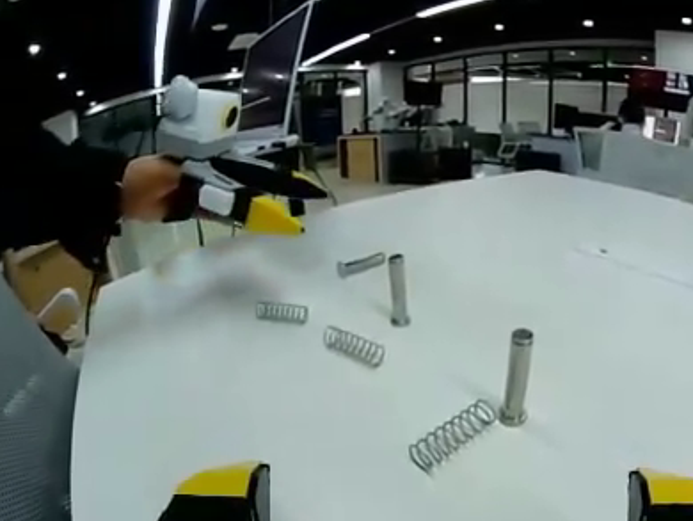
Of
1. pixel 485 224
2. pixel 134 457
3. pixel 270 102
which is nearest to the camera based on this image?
pixel 134 457

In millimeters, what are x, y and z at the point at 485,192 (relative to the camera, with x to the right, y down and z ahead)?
(294, -152, 766)

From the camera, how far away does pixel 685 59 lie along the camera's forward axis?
10.192 ft

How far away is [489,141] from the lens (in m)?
5.534

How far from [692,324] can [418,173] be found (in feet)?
16.587

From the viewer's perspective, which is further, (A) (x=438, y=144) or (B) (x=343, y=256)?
(A) (x=438, y=144)

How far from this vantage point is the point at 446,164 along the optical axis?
198.21 inches

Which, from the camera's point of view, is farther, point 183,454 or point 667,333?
point 667,333

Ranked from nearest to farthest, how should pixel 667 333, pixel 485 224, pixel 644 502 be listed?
1. pixel 644 502
2. pixel 667 333
3. pixel 485 224

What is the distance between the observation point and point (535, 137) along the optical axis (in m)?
4.333

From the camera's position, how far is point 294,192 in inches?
15.90

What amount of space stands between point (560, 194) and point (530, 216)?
0.234 meters

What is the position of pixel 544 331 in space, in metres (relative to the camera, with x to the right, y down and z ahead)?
(0.153, 0.054, 0.260)

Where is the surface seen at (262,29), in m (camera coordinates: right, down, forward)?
(-1.493, -3.494, 4.888)

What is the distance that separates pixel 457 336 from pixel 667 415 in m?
0.165

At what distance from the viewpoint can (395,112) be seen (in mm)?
5222

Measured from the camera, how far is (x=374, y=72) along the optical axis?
20.099ft

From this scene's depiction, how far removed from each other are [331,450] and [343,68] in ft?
22.097

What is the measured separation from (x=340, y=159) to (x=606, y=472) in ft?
18.476

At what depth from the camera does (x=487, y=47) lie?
210.48 inches

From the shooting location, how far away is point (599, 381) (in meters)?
0.195

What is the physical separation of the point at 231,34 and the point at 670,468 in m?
6.358

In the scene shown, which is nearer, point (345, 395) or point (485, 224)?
point (345, 395)
